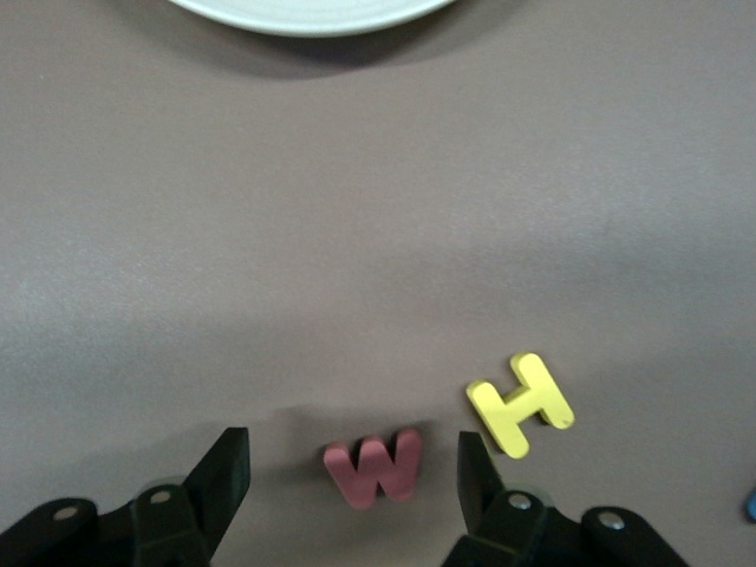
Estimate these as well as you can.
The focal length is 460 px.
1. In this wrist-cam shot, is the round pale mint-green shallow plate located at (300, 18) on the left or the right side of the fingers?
left
